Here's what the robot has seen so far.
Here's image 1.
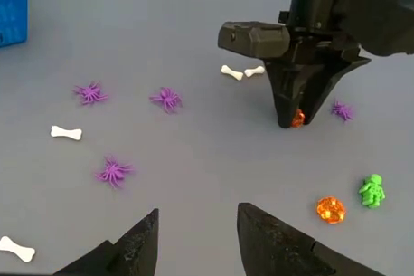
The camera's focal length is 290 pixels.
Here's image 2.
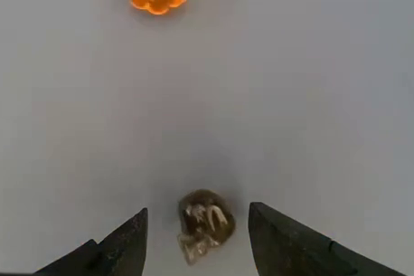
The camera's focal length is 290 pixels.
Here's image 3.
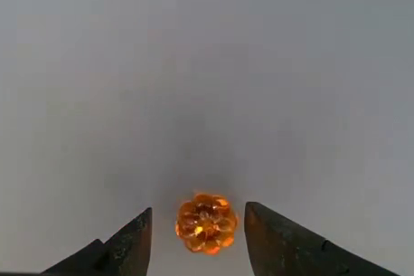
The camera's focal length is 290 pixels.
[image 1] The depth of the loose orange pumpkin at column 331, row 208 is 25.8 cm.
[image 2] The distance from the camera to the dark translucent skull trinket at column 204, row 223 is 10.3 cm.
